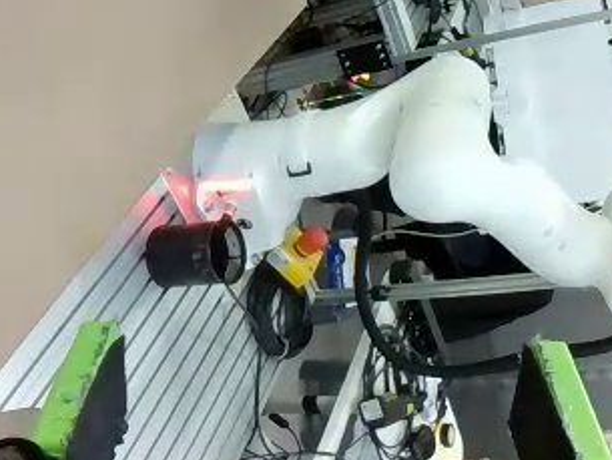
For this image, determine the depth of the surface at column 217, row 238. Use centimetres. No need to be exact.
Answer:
approximately 89 centimetres
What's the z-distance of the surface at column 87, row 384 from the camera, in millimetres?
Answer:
approximately 118 millimetres
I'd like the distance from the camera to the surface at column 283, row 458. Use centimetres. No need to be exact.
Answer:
approximately 105 centimetres
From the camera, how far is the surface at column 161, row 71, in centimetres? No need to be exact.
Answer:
approximately 72 centimetres
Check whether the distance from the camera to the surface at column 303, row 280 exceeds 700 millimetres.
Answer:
yes
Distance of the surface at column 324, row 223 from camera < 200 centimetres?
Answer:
yes
